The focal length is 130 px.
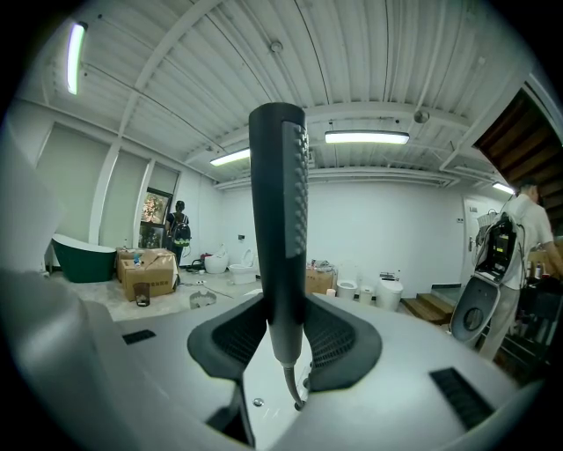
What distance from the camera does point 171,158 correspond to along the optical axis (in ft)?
11.140

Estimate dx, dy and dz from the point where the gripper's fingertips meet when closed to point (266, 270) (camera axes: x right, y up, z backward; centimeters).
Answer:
(-0.4, 1.4, -0.1)

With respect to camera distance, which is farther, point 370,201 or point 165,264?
point 370,201

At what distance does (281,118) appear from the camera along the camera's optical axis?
0.079 metres

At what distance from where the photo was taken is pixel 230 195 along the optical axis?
5.459 meters

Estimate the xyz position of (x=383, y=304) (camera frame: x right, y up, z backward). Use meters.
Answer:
(2.315, -1.781, -2.263)

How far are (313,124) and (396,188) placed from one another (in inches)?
113.12

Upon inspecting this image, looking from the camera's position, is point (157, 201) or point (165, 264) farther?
point (157, 201)

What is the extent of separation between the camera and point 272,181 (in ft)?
0.300

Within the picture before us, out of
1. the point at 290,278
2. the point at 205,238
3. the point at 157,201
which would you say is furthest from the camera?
the point at 205,238

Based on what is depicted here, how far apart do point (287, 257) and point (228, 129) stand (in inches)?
147.41

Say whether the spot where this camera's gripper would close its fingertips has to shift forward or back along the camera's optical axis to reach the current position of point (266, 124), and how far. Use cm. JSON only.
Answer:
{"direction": "back", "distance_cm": 2.5}

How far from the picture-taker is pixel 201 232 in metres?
4.833

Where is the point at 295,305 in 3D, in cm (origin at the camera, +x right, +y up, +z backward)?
(1.4, -7.5, -11.2)

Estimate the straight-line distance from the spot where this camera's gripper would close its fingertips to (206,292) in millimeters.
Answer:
2491

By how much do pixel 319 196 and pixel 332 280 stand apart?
2.422 metres

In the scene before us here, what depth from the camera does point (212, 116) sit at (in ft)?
7.456

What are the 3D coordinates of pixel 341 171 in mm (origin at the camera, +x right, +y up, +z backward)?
(1613, 1392, -3179)

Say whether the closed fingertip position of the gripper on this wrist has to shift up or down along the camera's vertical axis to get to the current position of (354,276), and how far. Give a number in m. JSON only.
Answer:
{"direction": "down", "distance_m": 1.203}

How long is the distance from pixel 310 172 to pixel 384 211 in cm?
232.5

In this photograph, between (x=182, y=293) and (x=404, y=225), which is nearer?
(x=182, y=293)

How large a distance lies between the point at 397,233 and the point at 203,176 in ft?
22.575

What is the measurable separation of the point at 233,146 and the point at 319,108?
7.994 ft

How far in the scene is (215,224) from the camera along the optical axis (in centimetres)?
534.6

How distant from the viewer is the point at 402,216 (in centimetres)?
287.1

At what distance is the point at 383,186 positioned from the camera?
3.166 m

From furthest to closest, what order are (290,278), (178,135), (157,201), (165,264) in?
(157,201) > (178,135) > (165,264) > (290,278)
